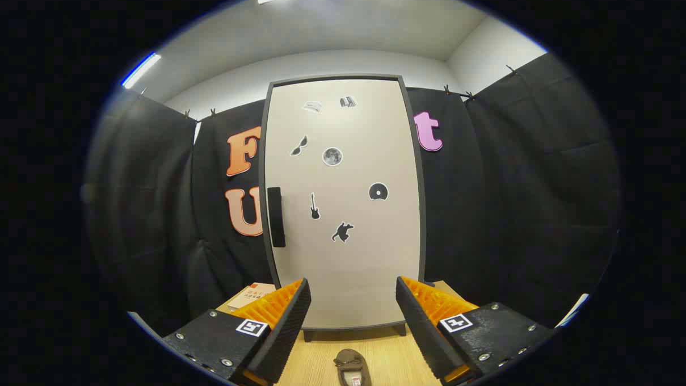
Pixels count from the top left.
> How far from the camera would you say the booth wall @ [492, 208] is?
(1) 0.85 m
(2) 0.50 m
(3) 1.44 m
(1) 0.85 m
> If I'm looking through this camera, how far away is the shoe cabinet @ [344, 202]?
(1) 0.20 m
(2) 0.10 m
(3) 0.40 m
(3) 0.40 m
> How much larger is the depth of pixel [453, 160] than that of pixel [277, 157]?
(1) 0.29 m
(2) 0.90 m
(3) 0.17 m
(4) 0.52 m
(4) 0.52 m
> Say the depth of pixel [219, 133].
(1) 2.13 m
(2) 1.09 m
(2) 1.09 m
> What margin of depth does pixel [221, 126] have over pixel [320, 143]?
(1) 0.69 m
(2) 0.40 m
(1) 0.69 m
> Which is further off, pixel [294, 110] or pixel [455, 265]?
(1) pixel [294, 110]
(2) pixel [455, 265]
(2) pixel [455, 265]
